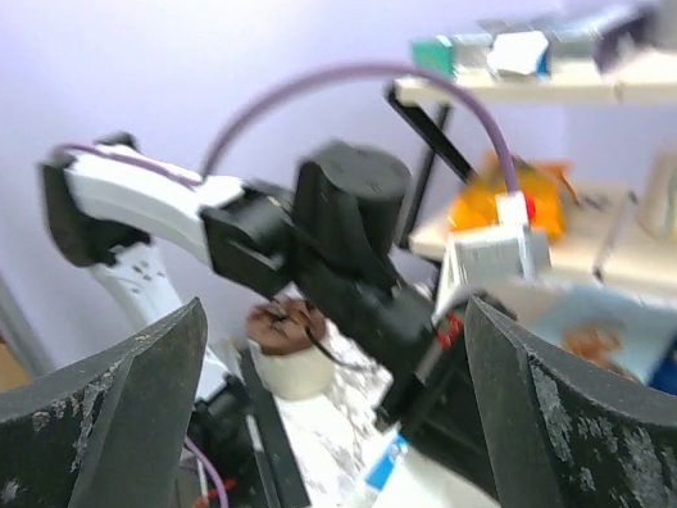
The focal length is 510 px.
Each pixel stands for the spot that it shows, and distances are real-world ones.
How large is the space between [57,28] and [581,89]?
0.616 meters

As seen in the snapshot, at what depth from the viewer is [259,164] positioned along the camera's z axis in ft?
2.704

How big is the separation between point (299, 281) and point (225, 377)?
30.3cm

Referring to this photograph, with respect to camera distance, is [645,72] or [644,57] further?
[644,57]

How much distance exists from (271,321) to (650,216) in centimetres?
51.6

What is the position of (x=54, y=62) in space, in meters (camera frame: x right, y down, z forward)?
(-0.362, -0.245, 0.646)

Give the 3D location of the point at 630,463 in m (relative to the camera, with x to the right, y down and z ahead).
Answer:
(0.036, 0.026, 0.060)

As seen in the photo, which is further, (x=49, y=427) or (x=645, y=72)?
(x=645, y=72)

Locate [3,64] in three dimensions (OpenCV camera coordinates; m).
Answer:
(-0.416, -0.234, 0.629)

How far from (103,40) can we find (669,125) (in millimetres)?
855

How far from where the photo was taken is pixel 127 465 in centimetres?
9.9

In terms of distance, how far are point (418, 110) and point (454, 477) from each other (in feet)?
1.469

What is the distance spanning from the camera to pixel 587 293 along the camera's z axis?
0.792 meters

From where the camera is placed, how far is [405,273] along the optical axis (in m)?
0.994

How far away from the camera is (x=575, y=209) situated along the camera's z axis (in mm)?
663

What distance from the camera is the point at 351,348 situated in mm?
864

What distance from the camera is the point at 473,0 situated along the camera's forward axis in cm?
81.8

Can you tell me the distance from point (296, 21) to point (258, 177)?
0.247 m

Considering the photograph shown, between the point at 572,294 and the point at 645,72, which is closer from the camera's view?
the point at 645,72

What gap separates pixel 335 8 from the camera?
0.744 metres

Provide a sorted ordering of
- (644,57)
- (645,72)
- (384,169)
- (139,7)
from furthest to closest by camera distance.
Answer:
(139,7)
(644,57)
(645,72)
(384,169)

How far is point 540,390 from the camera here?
3.52 inches

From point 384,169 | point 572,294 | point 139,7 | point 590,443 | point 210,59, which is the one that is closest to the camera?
point 590,443
